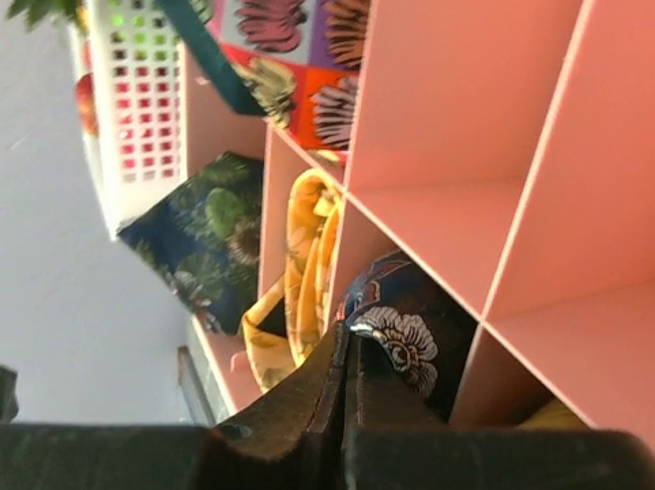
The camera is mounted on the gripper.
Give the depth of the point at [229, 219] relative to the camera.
21.3 centimetres
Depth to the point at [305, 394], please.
9.2 centimetres
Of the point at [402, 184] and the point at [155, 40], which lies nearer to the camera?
the point at [402, 184]
